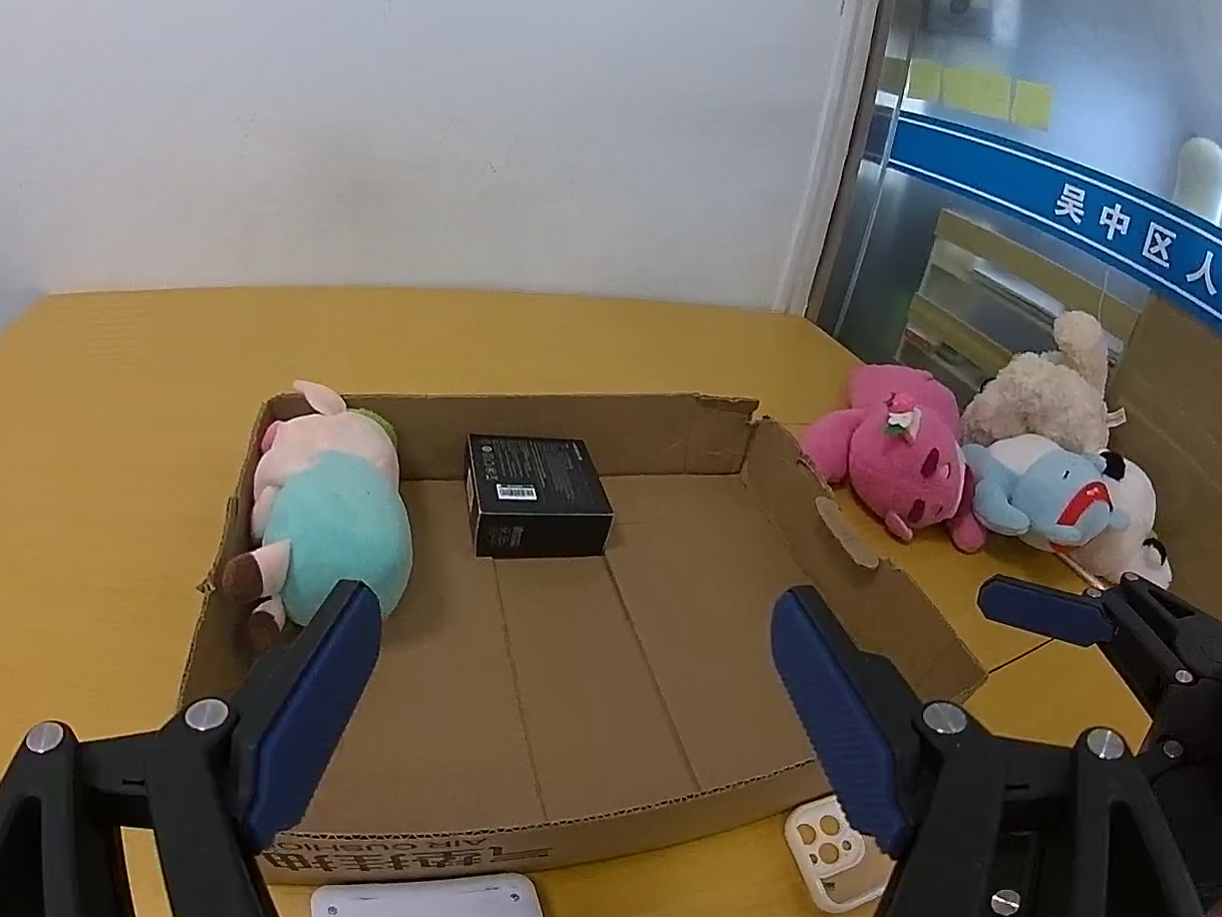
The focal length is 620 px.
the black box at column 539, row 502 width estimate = 10 centimetres
